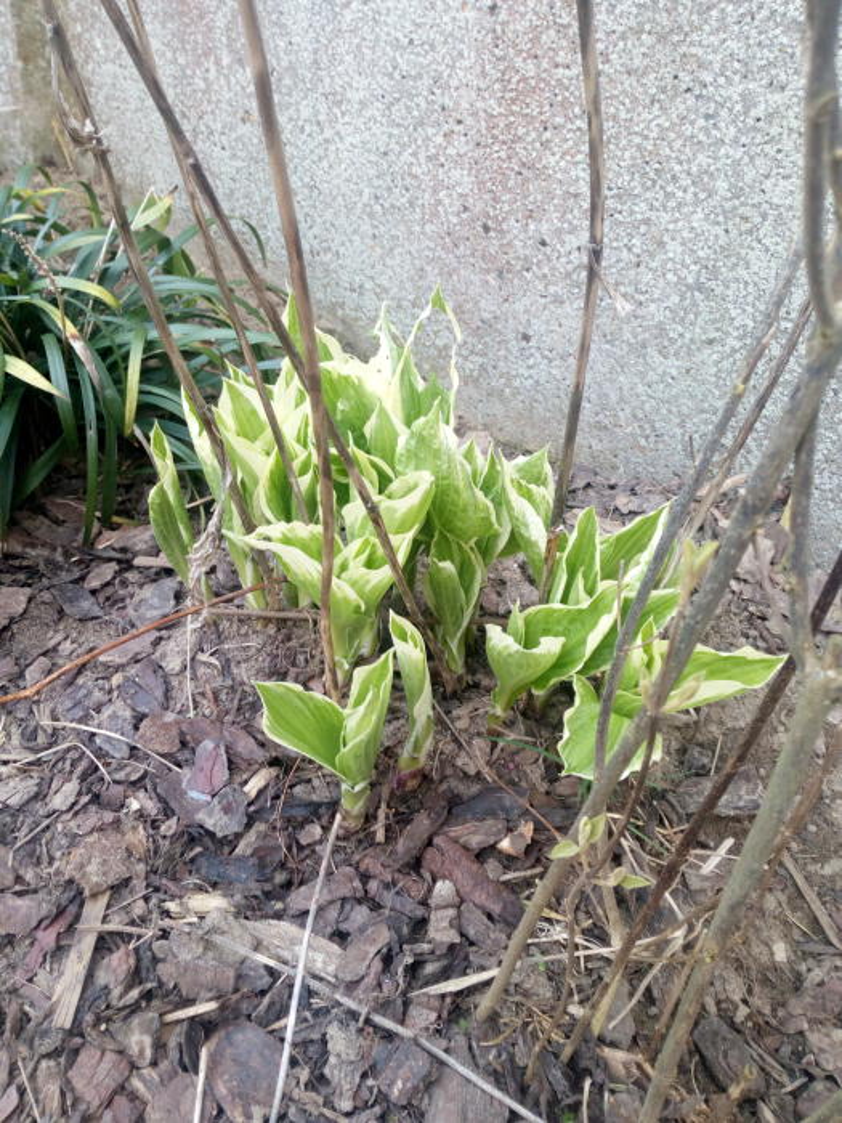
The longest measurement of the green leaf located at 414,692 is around 0.096 metres.
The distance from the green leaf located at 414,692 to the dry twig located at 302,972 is 0.190 metres.
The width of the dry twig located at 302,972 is 0.004 metres.
